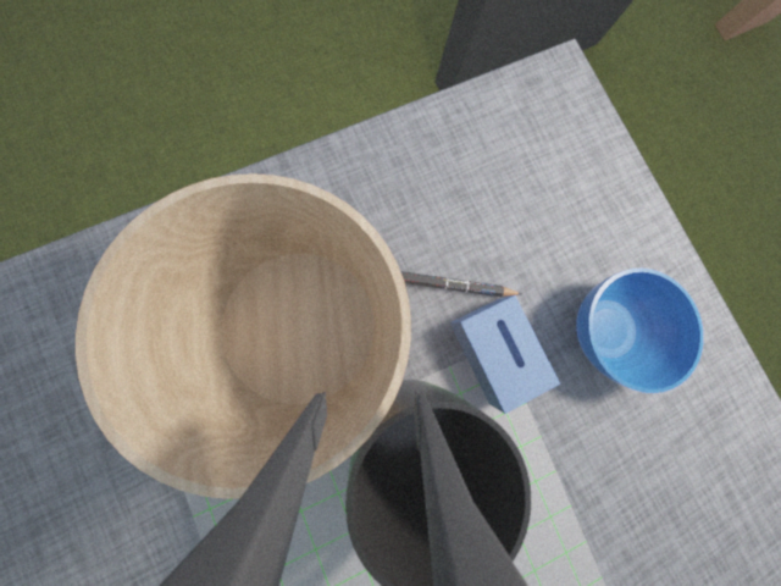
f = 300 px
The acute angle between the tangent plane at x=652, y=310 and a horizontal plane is 53°.
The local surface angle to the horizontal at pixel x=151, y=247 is 90°.
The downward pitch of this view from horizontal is 82°.
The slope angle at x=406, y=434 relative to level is 0°.
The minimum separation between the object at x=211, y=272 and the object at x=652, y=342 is 15.9 centimeters.
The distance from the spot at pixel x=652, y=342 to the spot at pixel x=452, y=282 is 19.4 centimeters.
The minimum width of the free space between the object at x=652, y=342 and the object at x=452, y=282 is 4.8 centimeters.
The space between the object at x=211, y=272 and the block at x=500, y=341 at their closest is 5.8 centimeters.
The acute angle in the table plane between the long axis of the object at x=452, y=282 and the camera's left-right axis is 7°.
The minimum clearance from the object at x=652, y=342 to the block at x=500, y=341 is 3.4 centimeters.
